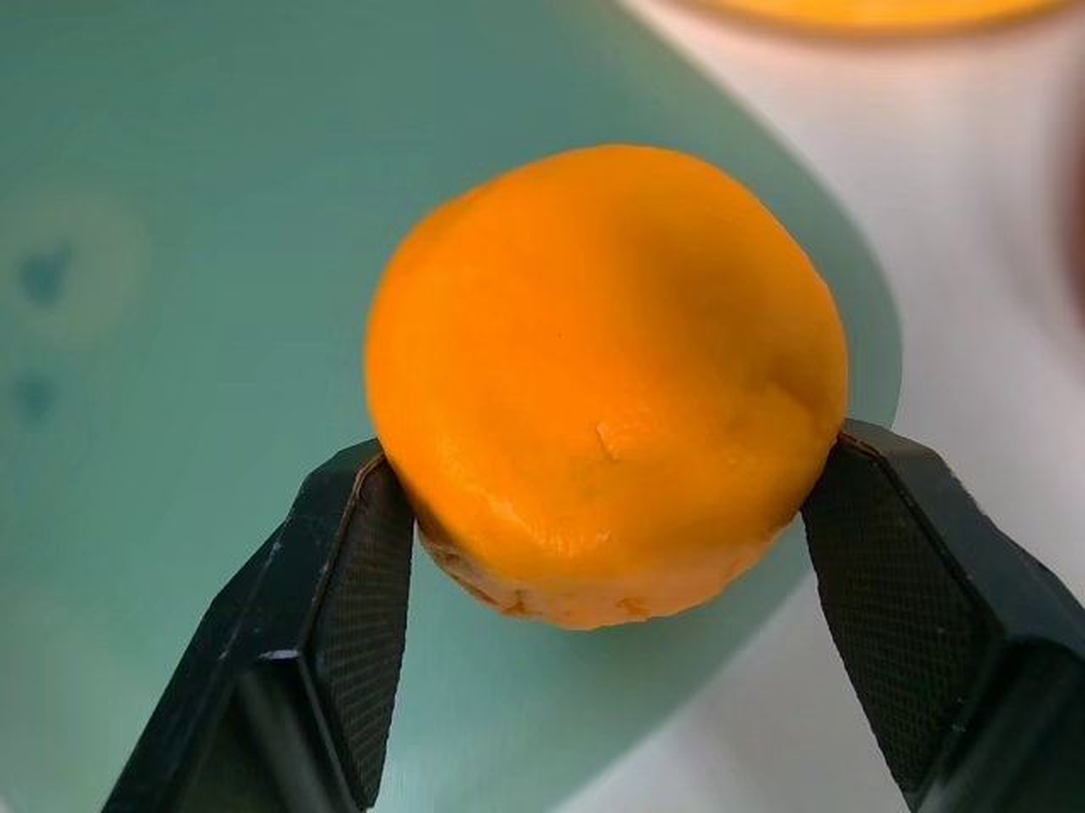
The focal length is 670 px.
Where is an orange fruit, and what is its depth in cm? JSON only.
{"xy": [609, 381], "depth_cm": 7.4}
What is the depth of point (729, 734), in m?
0.123
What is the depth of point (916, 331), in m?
0.153
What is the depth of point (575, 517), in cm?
7.2
